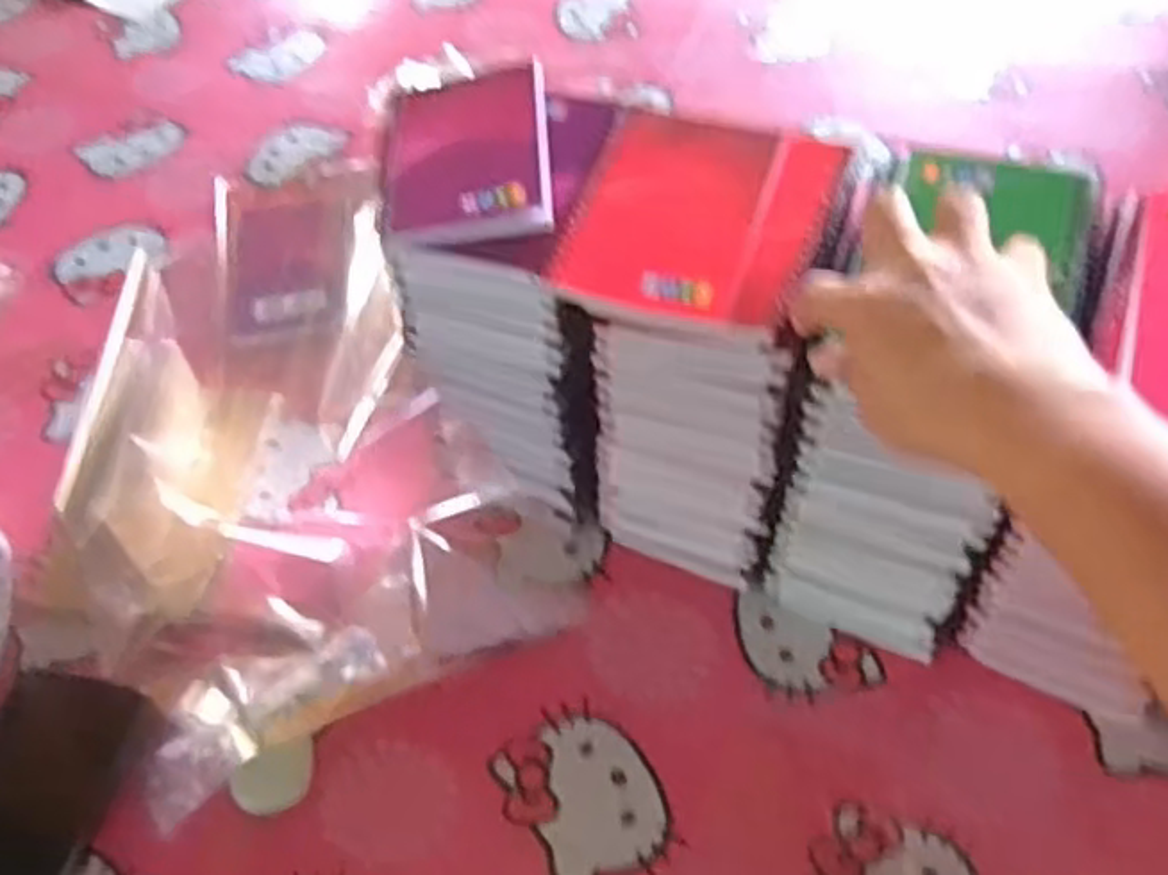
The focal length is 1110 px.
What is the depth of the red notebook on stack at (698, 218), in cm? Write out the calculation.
Endpoints: (578, 201), (818, 240)
Physical size ≈ 11.1 cm
Apparent size = √((818 − 578)² + (240 − 201)²) = 243 px
Depth = focal length × physical size ÷ apparent size = 1110 × 11.1 ÷ 243 = 50.7 cm
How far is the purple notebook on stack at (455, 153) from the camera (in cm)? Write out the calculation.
Endpoints: (468, 77), (468, 243)
Physical size ≈ 8.1 cm
Apparent size = 243 − 77 = 166 px
Depth = focal length × physical size ÷ apparent size = 1110 × 8.1 ÷ 166 = 54.2 cm
